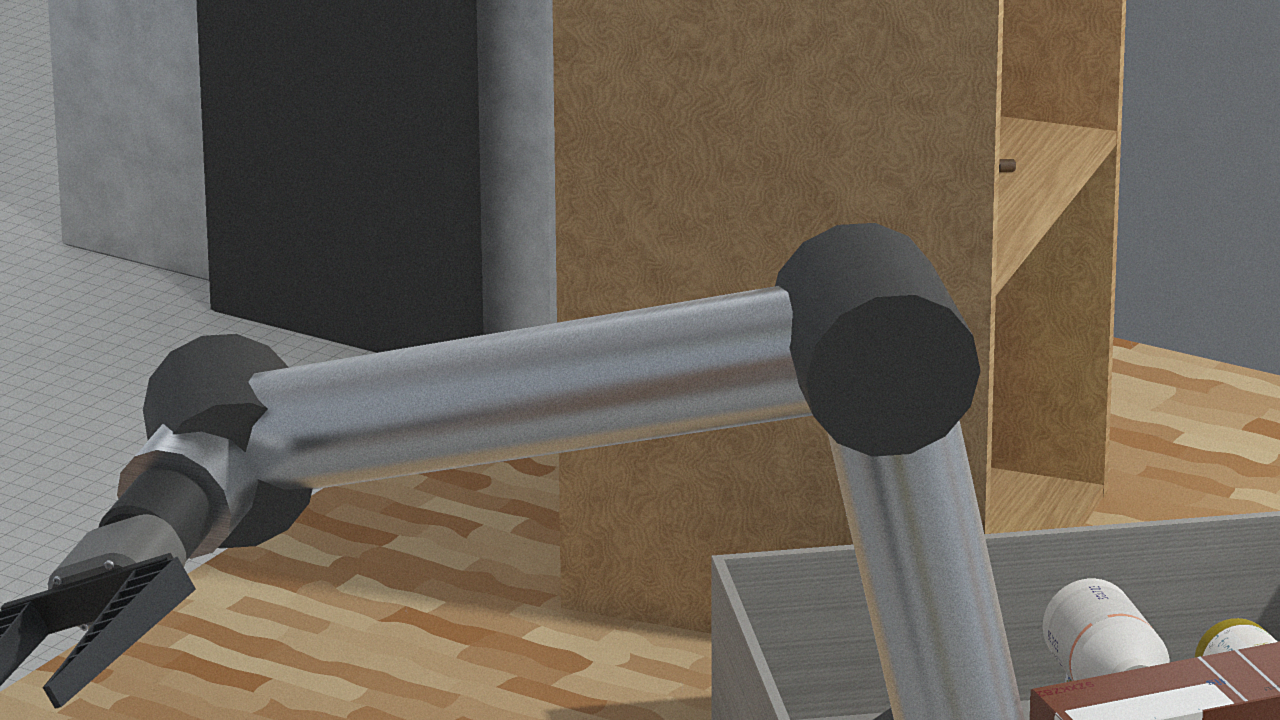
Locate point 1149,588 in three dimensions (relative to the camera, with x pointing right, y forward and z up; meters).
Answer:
(0.323, 2.976, -0.145)

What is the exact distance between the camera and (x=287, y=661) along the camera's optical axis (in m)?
3.055

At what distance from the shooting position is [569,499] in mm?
3088

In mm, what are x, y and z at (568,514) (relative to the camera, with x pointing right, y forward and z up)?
(-47, 3092, -102)

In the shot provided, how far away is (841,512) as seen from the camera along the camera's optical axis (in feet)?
9.898

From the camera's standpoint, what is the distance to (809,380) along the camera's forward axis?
2.255m

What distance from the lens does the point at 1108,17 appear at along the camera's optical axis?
123.39 inches

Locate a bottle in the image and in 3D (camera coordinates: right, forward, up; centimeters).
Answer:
(1099, 631), at (27.4, 279.7, -16.2)

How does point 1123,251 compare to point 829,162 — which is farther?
point 1123,251

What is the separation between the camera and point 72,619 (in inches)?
94.67

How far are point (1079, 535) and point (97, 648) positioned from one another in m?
0.839

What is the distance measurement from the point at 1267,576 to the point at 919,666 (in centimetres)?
68.8

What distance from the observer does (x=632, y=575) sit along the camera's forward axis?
10.146 feet

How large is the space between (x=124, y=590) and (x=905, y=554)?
39.2 cm

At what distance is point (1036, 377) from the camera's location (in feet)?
10.685

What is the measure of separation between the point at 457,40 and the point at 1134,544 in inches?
106.21

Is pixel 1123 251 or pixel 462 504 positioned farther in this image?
pixel 1123 251

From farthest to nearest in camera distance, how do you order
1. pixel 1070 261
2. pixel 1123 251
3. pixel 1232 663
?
1. pixel 1123 251
2. pixel 1070 261
3. pixel 1232 663
